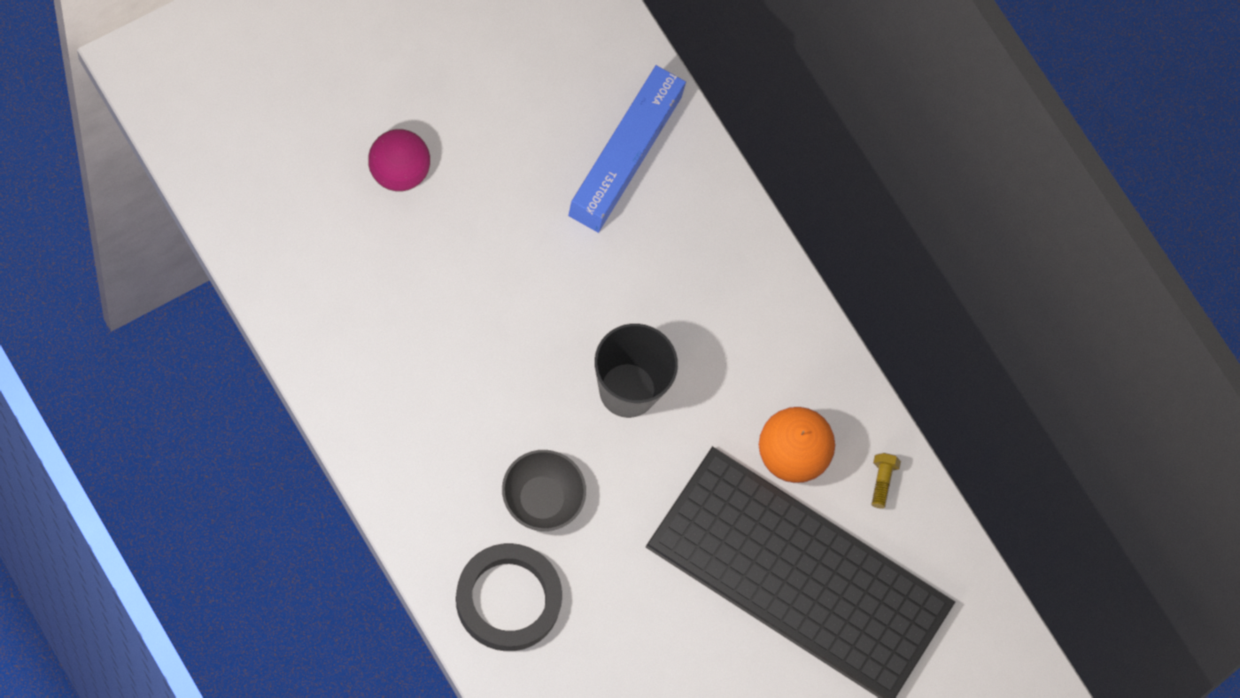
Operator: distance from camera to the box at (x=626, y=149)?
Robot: Around 11.8ft.
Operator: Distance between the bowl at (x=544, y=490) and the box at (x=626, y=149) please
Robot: Around 1.2ft.
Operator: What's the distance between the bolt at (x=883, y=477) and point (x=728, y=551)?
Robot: Around 0.6ft.
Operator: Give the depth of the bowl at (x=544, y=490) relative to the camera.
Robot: Around 11.5ft.
